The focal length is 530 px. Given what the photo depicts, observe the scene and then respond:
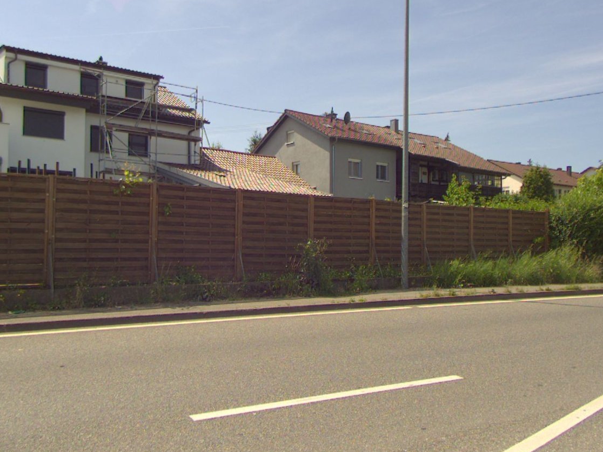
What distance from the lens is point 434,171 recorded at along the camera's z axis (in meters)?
44.5

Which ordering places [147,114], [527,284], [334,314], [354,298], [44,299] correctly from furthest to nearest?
[147,114] → [527,284] → [354,298] → [334,314] → [44,299]

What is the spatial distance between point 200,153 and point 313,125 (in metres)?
12.5

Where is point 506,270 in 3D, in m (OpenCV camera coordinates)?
(5.35, 1.13, 15.03)

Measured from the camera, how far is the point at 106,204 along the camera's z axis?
29.9 ft

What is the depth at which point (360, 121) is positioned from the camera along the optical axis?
146 ft

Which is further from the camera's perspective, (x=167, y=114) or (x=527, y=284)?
(x=167, y=114)

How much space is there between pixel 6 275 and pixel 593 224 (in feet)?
54.7

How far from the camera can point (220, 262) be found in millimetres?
10576

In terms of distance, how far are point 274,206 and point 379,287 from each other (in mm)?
3030

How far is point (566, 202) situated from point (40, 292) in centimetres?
1563

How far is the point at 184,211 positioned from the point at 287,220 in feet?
8.21

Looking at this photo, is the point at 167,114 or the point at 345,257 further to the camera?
the point at 167,114

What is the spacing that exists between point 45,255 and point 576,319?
9.03 meters

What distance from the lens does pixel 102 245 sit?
357 inches

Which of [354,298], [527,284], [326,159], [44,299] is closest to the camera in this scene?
[44,299]

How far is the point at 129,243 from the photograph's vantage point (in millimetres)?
9378

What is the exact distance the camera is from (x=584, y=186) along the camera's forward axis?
59.9ft

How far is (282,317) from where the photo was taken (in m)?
8.49

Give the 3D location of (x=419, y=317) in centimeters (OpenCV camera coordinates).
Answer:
(192, 146, 919)

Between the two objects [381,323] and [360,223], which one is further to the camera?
[360,223]

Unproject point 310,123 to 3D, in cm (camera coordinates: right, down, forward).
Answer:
(55, -681, 3738)

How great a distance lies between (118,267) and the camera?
9.22m
